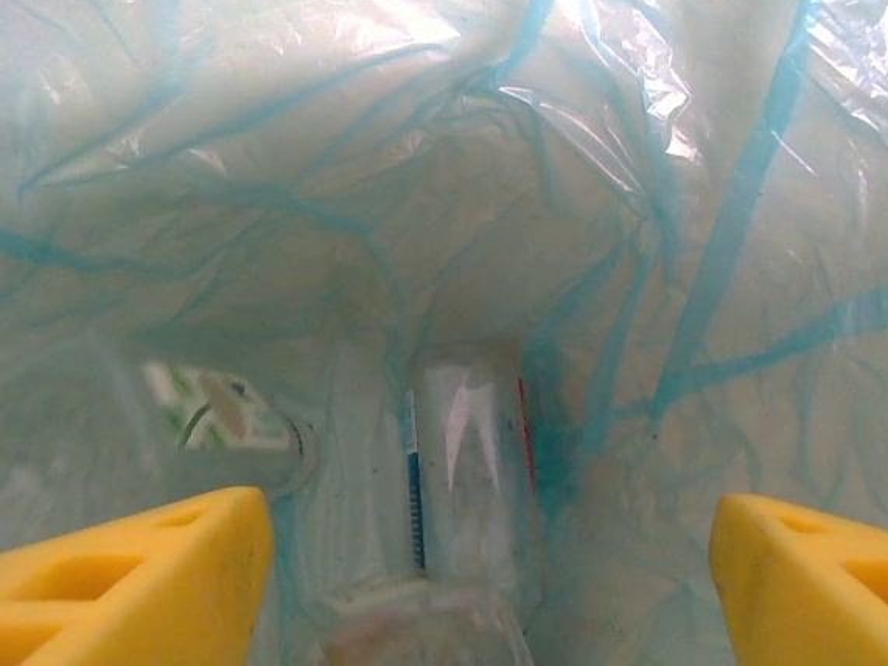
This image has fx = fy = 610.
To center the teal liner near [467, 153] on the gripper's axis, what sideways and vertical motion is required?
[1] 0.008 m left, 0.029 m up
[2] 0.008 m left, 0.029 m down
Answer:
1
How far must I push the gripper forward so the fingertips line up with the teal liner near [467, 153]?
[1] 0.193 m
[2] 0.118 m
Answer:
2
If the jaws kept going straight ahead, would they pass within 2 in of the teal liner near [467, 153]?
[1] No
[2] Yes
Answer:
2
